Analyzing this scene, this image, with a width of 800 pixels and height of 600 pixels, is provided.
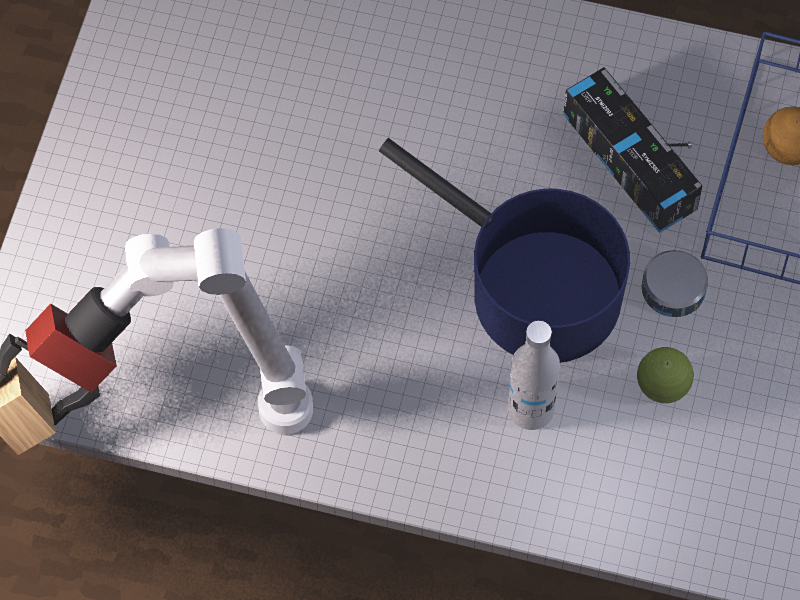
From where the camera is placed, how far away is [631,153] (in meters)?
3.495

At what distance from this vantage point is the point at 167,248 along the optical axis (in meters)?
3.126

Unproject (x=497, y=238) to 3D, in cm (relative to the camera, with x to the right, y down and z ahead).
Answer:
(12.8, -8.1, 347.7)

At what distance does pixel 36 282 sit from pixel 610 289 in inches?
29.83

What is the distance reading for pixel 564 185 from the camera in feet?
11.655

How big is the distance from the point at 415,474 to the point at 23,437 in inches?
19.66

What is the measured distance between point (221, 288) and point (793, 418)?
0.829 meters

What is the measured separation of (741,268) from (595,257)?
193mm

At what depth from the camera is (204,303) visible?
3477mm

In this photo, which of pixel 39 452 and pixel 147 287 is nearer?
pixel 147 287

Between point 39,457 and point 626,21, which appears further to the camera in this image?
point 39,457

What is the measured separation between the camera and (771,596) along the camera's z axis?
129.73 inches

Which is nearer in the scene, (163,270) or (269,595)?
(163,270)

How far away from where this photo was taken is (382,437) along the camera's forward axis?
133.53 inches

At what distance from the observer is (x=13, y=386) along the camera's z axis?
3.242 m

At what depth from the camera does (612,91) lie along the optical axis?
3.537 meters

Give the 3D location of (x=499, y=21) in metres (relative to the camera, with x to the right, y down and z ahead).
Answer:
(0.138, -0.387, 3.666)
